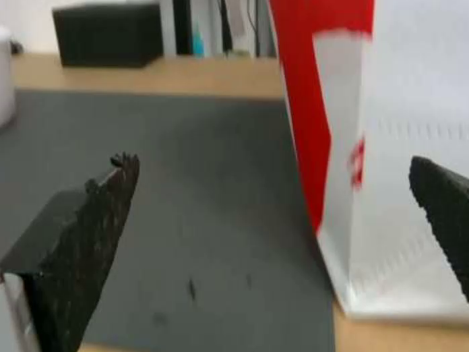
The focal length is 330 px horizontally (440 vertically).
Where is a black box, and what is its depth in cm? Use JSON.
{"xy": [120, 34], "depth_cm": 71.1}
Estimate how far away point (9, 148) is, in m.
0.44
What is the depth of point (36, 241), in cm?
8.2
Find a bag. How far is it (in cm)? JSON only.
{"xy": [421, 30], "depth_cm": 17.3}
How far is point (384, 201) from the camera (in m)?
0.20
